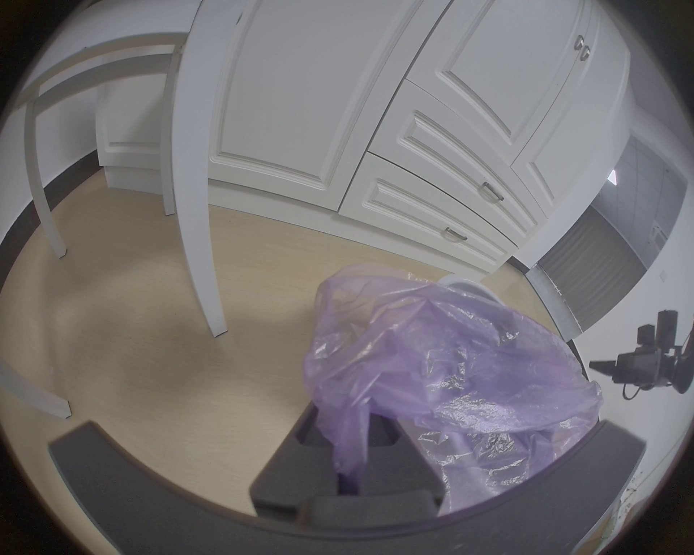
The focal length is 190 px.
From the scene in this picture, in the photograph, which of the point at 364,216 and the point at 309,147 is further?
the point at 364,216

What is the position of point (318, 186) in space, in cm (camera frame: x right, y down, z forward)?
(-7.0, -23.1, 44.1)

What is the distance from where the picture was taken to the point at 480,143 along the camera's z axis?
350mm

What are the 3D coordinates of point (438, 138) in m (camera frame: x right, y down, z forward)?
(0.216, -0.330, 0.351)

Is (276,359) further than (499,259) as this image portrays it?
No

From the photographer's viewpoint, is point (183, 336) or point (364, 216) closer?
point (183, 336)

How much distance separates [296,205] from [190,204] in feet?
1.310

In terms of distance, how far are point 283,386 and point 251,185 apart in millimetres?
456

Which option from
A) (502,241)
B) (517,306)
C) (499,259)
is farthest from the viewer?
(517,306)

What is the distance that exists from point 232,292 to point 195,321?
0.287 ft

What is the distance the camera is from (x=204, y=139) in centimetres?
8.5

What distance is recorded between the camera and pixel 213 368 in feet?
0.760

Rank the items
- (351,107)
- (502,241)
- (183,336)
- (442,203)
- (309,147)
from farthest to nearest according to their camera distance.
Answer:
(502,241) → (442,203) → (309,147) → (351,107) → (183,336)

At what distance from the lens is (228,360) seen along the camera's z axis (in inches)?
9.84

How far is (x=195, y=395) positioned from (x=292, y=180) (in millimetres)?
473

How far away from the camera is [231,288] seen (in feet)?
1.081

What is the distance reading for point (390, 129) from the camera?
1.118ft

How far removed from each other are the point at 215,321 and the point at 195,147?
233mm

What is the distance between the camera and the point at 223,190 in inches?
16.47

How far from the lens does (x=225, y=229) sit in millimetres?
414

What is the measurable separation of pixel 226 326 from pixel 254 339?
0.052m

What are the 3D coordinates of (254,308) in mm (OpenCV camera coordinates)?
(-172, 56, 326)

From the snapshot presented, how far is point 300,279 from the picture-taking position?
414mm
